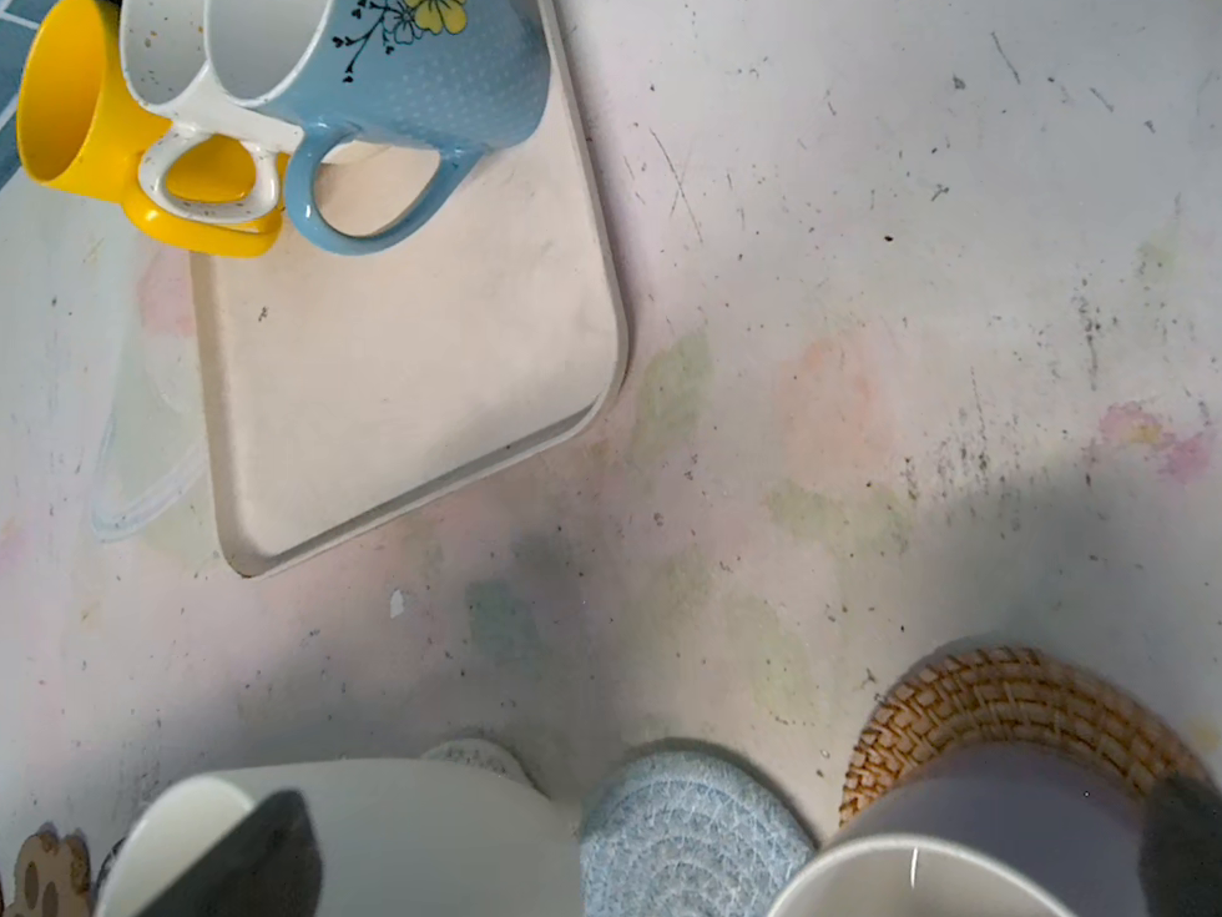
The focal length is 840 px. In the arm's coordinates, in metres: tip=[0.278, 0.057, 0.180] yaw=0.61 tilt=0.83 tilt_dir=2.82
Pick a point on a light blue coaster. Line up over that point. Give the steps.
Light blue coaster: pixel (695, 844)
Where the gripper would land: (1042, 626)
Gap right in the picture ~ -0.114 m
Gap up in the picture ~ -0.072 m
Picture right, in the arm's axes = (cos(yaw), sin(yaw)) = (cos(0.61), sin(0.61)) = (0.820, 0.573)
Picture up, in the arm's axes = (-sin(yaw), cos(yaw)) = (-0.573, 0.820)
Move = gap right * picture right + gap up * picture up = -0.114 * (0.820, 0.573) + (-0.072) * (-0.573, 0.820) = (-0.052, -0.124) m
New position = tip + move = (0.278, 0.057) + (-0.052, -0.124) = (0.226, -0.067) m
Distance to move = sqrt((-0.052)**2 + (-0.124)**2) = 0.134 m
Lined up before the move (within 0.02 m)? 0.134 >= 0.02, so no
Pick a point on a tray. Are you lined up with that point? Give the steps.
Tray: pixel (395, 369)
Where the gripper would land: (1042, 626)
Gap right in the picture ~ -0.274 m
Gap up in the picture ~ 0.088 m
Picture right, in the arm's axes = (cos(yaw), sin(yaw)) = (cos(0.61), sin(0.61)) = (0.820, 0.573)
Picture up, in the arm's axes = (-sin(yaw), cos(yaw)) = (-0.573, 0.820)
Move = gap right * picture right + gap up * picture up = -0.274 * (0.820, 0.573) + 0.088 * (-0.573, 0.820) = (-0.275, -0.085) m
New position = tip + move = (0.278, 0.057) + (-0.275, -0.085) = (0.003, -0.028) m
Distance to move = sqrt((-0.275)**2 + (-0.085)**2) = 0.288 m
Lined up (within 0.02 m)? 0.288 >= 0.02, so no
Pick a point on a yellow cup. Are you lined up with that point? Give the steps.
Yellow cup: pixel (89, 162)
Where the gripper would land: (1042, 626)
Gap right in the picture ~ -0.351 m
Gap up in the picture ~ 0.165 m
Picture right, in the arm's axes = (cos(yaw), sin(yaw)) = (cos(0.61), sin(0.61)) = (0.820, 0.573)
Picture up, in the arm's axes = (-sin(yaw), cos(yaw)) = (-0.573, 0.820)
Move = gap right * picture right + gap up * picture up = -0.351 * (0.820, 0.573) + 0.165 * (-0.573, 0.820) = (-0.382, -0.066) m
New position = tip + move = (0.278, 0.057) + (-0.382, -0.066) = (-0.104, -0.009) m
Distance to move = sqrt((-0.382)**2 + (-0.066)**2) = 0.388 m
Lined up (within 0.02 m)? 0.388 >= 0.02, so no
